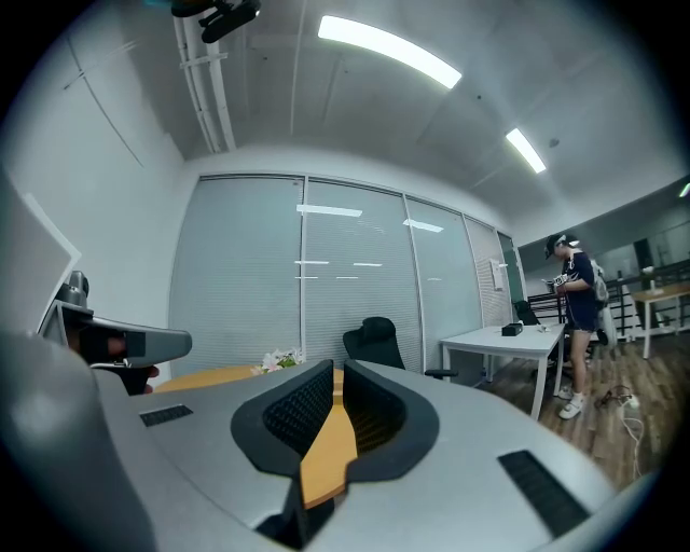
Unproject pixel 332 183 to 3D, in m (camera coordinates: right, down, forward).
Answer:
(-0.104, -0.916, 1.446)

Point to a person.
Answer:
(571, 314)

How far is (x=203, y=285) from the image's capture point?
0.980 m

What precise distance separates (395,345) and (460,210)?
7.042 feet

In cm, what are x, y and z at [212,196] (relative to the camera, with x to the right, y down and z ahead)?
(-113.0, -70.9, 110.3)

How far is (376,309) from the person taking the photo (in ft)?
4.339

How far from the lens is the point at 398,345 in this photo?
131.7cm

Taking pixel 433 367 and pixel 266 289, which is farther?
pixel 433 367

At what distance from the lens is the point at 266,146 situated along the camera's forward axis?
131.9 cm

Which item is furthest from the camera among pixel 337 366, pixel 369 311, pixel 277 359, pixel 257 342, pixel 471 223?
pixel 471 223

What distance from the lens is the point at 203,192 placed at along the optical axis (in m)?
1.080

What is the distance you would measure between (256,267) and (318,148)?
56.59 inches

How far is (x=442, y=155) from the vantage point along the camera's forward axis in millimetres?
2047

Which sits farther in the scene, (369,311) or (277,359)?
(369,311)

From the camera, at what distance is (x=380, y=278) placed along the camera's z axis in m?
1.384

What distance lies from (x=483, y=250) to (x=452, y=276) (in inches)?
40.28

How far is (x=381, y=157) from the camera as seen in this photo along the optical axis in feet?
5.662

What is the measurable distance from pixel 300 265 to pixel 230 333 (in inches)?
28.02
